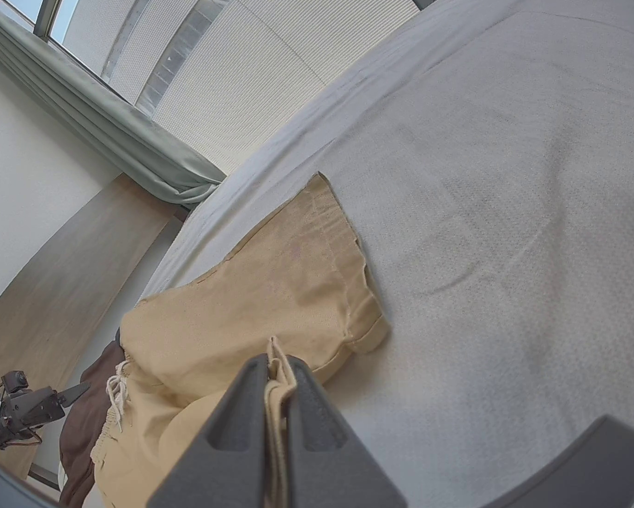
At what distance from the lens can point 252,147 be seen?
3.710ft

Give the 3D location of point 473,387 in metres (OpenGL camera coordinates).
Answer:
(0.063, -0.053, -0.082)

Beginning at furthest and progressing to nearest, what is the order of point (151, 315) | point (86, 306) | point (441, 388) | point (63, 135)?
point (63, 135) → point (86, 306) → point (151, 315) → point (441, 388)

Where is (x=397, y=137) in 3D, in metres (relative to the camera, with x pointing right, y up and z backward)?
(0.085, 0.116, -0.225)

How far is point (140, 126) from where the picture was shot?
88.1 centimetres

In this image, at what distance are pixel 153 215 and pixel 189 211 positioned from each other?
9.63 inches

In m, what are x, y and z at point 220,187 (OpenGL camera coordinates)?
(-0.470, 0.322, -1.074)

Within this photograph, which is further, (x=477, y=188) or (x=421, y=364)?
(x=477, y=188)

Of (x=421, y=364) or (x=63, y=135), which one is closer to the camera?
(x=421, y=364)

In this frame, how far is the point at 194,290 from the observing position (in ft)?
1.027

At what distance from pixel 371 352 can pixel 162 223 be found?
1304 millimetres

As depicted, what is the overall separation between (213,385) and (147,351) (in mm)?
118

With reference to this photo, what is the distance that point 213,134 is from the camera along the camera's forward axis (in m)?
1.072

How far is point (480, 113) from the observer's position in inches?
6.14

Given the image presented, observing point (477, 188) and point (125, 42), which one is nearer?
point (477, 188)

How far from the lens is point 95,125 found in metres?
0.790

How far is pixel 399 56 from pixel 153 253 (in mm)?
1251

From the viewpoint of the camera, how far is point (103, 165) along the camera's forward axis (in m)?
0.958

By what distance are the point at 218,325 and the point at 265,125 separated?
1127mm

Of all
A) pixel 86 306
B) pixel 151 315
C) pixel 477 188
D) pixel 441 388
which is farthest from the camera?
pixel 86 306

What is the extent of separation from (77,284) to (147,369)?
935 millimetres

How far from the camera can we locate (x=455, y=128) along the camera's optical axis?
0.555 feet

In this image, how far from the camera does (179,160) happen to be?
102.9 cm
